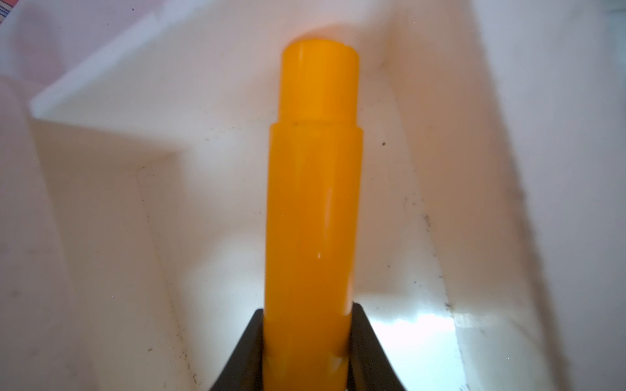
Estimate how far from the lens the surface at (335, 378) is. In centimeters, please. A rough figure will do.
8 centimeters
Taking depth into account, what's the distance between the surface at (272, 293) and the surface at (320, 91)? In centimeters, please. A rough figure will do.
6 centimeters
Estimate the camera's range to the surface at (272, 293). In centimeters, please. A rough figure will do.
7 centimeters
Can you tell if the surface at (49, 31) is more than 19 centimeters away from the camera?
yep
